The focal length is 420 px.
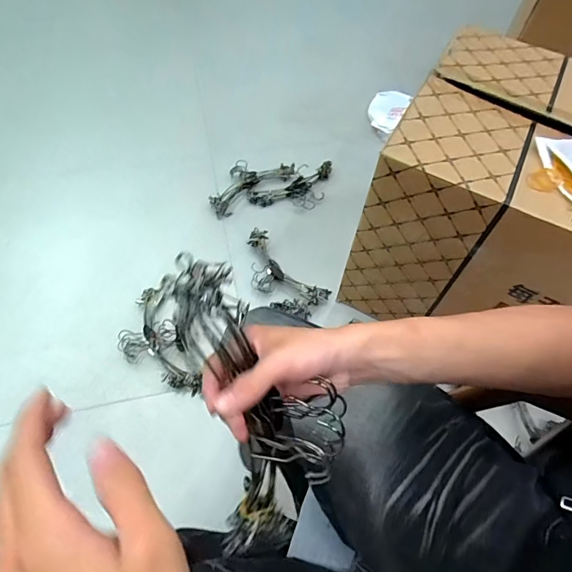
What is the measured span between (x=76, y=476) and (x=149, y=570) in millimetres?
797

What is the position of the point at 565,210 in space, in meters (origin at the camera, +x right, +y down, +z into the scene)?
(0.442, -0.120, 0.661)

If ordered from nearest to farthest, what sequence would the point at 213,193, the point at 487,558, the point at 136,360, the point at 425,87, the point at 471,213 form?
the point at 487,558
the point at 471,213
the point at 425,87
the point at 136,360
the point at 213,193

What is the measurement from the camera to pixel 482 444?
458 millimetres

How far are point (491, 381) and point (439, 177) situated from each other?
419mm

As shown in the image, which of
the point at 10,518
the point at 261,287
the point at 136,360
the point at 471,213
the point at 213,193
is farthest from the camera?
the point at 213,193

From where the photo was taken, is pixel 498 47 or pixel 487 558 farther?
pixel 498 47

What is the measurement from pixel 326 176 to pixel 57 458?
102.9cm

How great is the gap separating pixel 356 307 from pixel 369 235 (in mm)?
279

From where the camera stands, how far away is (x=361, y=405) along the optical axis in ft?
1.607

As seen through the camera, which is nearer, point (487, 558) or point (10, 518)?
point (10, 518)

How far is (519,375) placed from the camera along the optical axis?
372 millimetres

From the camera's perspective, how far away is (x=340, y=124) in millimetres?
1407

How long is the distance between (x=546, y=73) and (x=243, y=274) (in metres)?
0.797

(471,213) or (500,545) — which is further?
(471,213)

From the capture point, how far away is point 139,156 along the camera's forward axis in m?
1.386

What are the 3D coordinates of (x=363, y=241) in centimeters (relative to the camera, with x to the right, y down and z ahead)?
(16.8, -9.6, 90.4)

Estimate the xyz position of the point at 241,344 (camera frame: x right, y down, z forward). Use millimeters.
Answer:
(-38, 49, 354)

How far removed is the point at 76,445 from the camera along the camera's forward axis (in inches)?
35.24

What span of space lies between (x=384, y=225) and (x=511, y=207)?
233 millimetres

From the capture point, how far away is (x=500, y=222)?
696 millimetres

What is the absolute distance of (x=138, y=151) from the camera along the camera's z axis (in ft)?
4.643

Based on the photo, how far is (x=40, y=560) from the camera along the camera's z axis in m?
0.182
